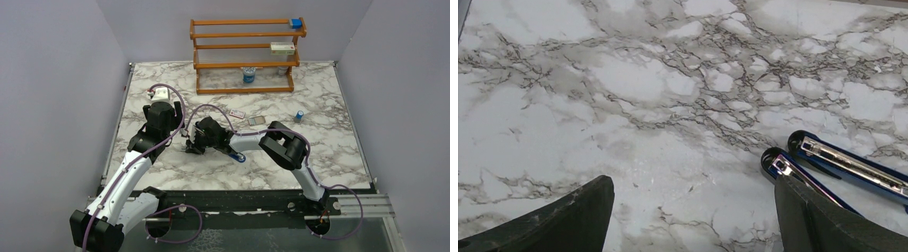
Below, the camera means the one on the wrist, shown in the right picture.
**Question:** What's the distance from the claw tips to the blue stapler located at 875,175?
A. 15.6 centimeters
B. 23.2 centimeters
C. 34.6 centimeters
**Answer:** B

